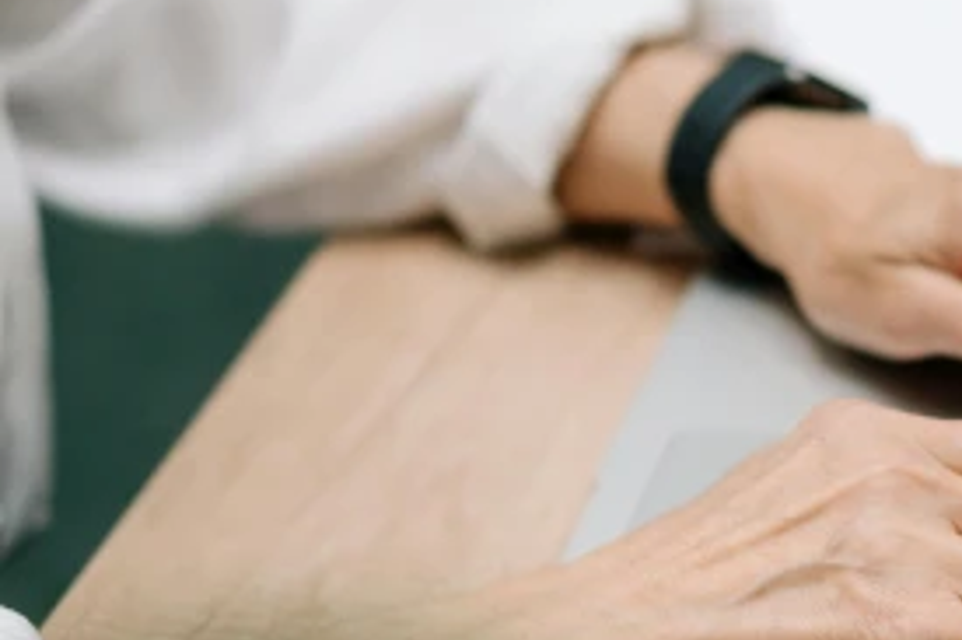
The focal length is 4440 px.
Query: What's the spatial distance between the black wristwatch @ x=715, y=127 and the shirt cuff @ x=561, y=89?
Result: about 0.07 m
